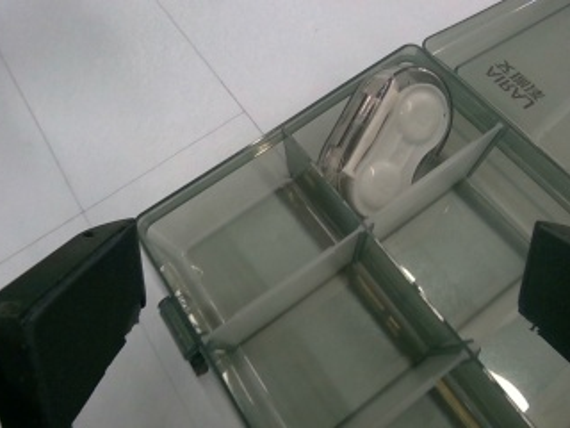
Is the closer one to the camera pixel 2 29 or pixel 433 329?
pixel 433 329

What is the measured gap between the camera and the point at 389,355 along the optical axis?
5.85 inches

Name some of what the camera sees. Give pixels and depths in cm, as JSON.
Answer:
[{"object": "box", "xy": [275, 268], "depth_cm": 16.6}]

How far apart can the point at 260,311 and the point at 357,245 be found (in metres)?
0.04

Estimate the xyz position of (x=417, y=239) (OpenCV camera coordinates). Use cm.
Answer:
(5.7, 1.1, 16.4)

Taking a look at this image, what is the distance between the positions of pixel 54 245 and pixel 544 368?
212mm

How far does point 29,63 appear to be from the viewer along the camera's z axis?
0.734 ft

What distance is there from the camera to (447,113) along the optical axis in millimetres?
152

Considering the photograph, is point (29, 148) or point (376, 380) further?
point (29, 148)

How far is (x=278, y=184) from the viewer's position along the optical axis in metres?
0.18

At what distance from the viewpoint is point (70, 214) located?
0.19m

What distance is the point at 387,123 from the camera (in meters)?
0.14

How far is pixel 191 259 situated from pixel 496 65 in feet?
0.58

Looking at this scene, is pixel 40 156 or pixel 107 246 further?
pixel 40 156

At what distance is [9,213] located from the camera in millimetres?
190

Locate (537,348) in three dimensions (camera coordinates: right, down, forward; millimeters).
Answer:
(96, 51, 144)

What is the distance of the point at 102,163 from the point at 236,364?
119mm

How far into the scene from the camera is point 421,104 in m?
0.15
